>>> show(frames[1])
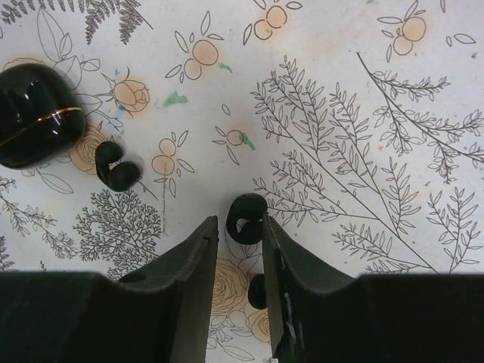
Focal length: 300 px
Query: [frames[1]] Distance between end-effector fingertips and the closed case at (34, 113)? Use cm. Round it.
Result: About 11 centimeters from the closed case at (34, 113).
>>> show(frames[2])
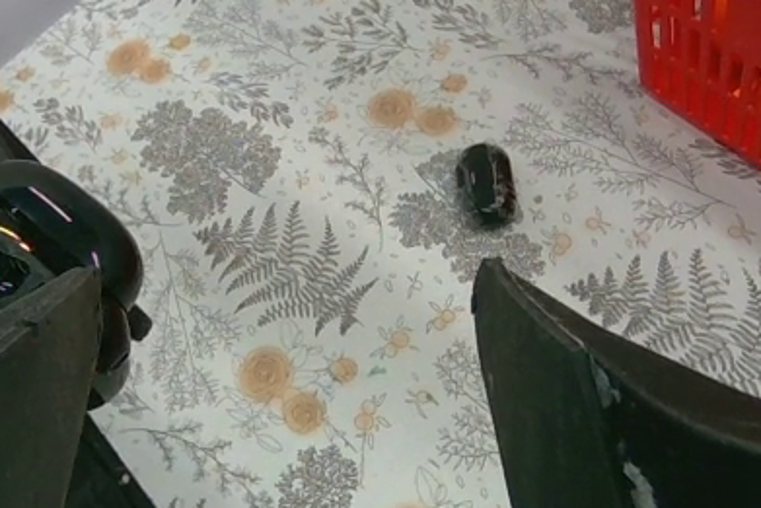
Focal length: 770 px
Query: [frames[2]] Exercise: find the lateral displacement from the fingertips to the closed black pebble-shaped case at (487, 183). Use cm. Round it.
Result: Looks like 14 centimeters right.
